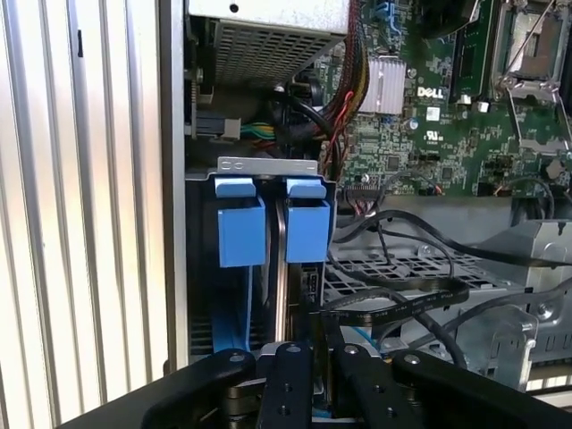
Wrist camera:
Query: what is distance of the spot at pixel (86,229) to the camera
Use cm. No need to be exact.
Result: 29 cm.
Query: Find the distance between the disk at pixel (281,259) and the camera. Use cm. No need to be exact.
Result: 17 cm.
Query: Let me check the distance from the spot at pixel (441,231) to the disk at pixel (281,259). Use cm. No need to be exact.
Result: 25 cm.
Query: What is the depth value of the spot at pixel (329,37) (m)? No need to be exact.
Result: 0.14 m.
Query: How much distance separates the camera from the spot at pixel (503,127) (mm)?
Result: 337 mm.
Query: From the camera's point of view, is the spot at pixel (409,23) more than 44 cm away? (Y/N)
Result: N.
